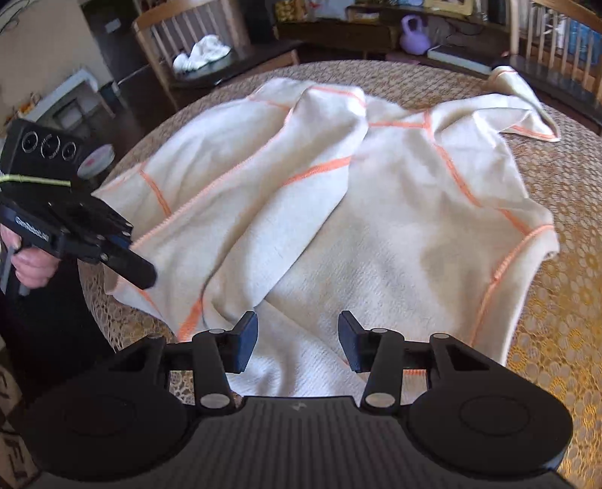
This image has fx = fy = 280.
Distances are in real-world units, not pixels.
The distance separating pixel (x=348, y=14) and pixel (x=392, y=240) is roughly 1.949 m.
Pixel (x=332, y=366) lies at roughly 0.154 m from the camera.
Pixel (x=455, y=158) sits 0.244 m from the camera.
